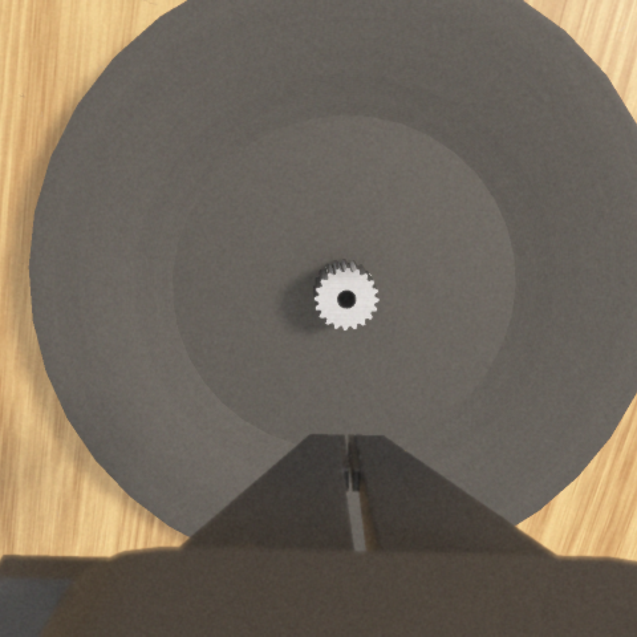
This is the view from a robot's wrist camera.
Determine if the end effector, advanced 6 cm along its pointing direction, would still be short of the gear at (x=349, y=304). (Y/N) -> Y.
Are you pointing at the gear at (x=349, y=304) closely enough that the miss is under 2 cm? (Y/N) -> Y.
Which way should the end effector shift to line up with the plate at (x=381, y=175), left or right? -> Right, that's it.
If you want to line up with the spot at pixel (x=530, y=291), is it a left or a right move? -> For the spot at pixel (x=530, y=291), it's right.
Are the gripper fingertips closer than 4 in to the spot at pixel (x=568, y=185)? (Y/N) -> N.
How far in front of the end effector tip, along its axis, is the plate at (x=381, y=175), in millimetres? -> 137 mm or so.
